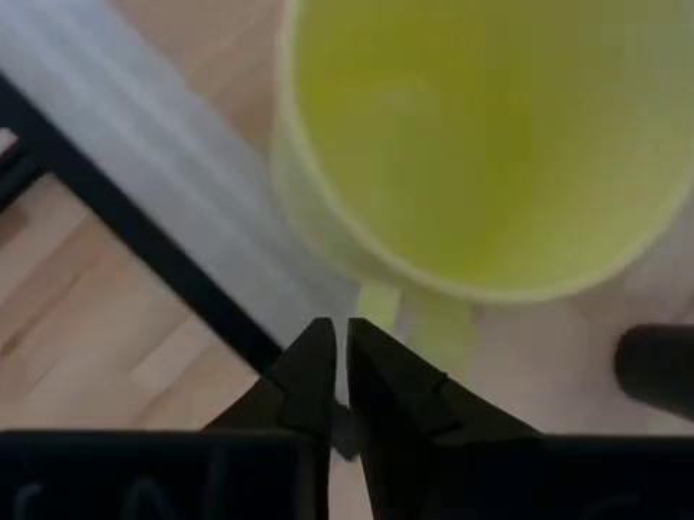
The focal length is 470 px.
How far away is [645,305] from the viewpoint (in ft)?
1.183

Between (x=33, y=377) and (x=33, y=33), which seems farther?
(x=33, y=377)

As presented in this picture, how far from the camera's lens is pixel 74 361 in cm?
27.9

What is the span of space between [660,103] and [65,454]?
0.128 m

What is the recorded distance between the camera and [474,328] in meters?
0.333

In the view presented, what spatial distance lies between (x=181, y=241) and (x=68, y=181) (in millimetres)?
42

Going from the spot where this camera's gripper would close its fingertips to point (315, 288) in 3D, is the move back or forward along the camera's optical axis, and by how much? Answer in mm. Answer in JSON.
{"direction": "forward", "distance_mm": 55}

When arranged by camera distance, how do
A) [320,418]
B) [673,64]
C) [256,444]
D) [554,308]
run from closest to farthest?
1. [256,444]
2. [320,418]
3. [673,64]
4. [554,308]

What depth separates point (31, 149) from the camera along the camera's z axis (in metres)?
0.122

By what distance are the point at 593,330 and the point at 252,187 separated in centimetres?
29.3

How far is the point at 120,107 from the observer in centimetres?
15.3

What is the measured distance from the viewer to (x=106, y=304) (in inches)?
11.22

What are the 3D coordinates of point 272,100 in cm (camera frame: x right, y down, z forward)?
(-2.6, -5.6, 16.2)

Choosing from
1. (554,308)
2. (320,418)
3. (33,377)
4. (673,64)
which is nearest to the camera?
(320,418)

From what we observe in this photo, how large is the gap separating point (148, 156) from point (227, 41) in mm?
49

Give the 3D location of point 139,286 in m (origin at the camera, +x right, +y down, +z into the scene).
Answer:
(-0.133, 0.017, 0.290)

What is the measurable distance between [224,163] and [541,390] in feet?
0.931

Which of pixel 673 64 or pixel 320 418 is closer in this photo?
pixel 320 418

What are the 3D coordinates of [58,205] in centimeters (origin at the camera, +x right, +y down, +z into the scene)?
(-18.3, -3.5, 28.1)

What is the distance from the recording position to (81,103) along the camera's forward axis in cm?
15.1

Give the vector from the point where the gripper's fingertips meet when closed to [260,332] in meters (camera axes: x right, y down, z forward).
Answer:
(-0.025, 0.001, 0.023)

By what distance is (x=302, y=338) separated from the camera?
0.302 feet

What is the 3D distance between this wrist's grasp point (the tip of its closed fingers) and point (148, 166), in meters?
0.097

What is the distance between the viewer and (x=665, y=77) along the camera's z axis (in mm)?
109

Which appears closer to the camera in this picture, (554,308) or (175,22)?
(175,22)

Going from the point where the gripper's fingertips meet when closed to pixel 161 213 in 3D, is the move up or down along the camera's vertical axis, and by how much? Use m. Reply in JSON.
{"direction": "up", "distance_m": 0.036}

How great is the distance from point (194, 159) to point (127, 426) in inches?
8.21
